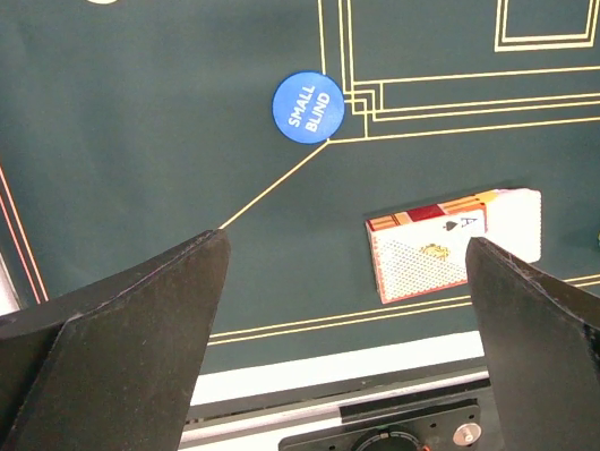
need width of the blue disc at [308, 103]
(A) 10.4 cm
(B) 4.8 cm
B

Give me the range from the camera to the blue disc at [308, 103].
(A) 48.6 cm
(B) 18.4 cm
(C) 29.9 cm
C

